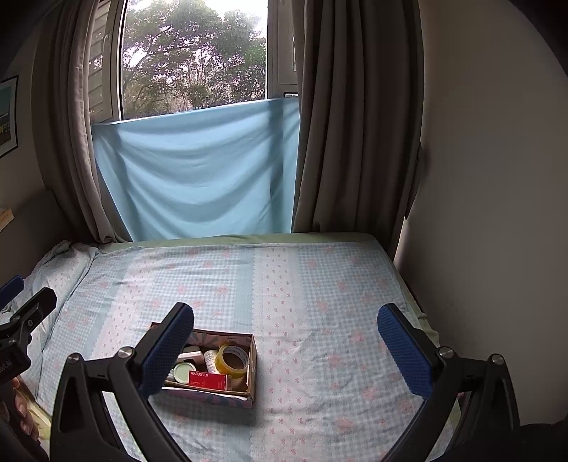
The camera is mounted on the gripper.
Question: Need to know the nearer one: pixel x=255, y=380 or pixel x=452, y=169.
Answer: pixel x=255, y=380

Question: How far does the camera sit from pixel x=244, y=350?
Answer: around 53.7 centimetres

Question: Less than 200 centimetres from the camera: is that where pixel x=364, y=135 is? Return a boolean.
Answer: true

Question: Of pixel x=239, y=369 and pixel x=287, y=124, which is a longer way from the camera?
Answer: pixel x=287, y=124

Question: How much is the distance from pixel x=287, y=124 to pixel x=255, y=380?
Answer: around 100.7 centimetres

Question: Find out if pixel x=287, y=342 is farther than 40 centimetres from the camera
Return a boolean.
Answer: true

